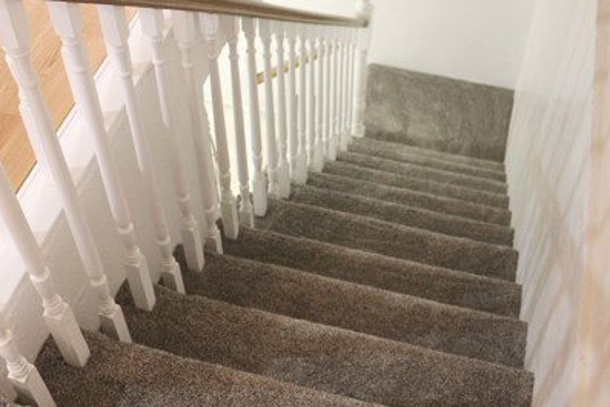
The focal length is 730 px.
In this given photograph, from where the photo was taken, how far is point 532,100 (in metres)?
3.80

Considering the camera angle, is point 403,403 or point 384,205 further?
point 384,205

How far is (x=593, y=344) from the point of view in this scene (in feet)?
4.91

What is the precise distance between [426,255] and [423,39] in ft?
10.0

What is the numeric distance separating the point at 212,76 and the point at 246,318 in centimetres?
69

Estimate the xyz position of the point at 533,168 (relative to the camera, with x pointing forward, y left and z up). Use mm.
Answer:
(3110, -969, 149)

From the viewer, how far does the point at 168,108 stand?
1.77 m

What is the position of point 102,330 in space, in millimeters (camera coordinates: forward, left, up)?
(1757, 485, -305)

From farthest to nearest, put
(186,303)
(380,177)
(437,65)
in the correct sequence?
1. (437,65)
2. (380,177)
3. (186,303)

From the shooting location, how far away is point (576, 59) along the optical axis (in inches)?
96.2

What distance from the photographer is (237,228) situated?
2.46 meters

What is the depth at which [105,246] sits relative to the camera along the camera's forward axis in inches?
71.1

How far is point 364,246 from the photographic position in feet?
9.23

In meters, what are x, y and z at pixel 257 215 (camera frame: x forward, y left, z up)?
(2.82, 0.18, -0.05)

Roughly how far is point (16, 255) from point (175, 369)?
0.41 metres

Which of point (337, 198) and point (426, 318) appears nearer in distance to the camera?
point (426, 318)

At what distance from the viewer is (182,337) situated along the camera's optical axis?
6.15 feet

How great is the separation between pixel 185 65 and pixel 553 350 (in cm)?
116

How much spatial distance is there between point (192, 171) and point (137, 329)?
0.62 metres

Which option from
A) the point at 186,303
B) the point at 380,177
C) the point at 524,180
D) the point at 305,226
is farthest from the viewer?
the point at 380,177

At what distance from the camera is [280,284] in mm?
2191

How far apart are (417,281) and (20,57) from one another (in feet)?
5.31
